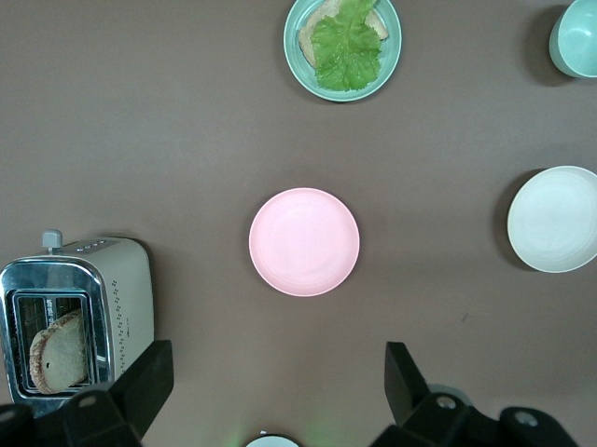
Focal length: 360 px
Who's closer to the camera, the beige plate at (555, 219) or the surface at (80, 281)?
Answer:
surface at (80, 281)
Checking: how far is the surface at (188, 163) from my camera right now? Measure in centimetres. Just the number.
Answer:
65.0
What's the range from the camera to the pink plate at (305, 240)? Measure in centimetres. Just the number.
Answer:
67.1
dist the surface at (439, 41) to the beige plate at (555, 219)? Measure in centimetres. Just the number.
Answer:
38.8
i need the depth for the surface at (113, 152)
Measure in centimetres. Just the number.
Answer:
64.4
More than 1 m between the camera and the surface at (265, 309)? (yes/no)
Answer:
no
